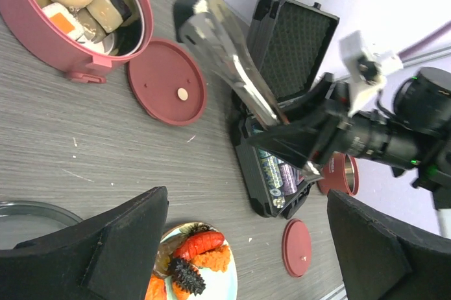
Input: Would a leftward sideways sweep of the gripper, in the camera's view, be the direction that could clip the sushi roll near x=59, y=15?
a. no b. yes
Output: b
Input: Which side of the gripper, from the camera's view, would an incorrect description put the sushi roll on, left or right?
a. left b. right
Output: b
